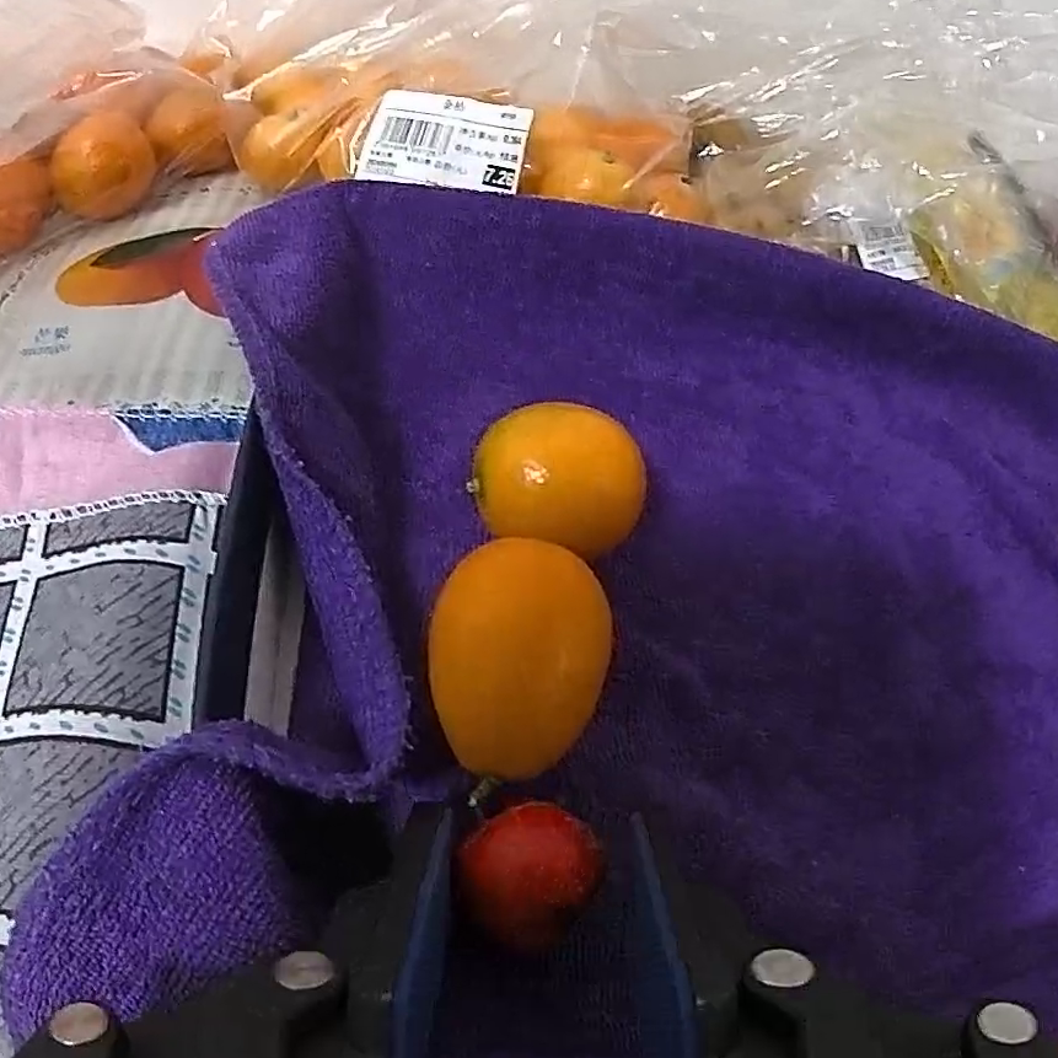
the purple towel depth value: 6.3 in
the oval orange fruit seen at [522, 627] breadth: 1.2 in
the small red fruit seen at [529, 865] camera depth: 4.3 in
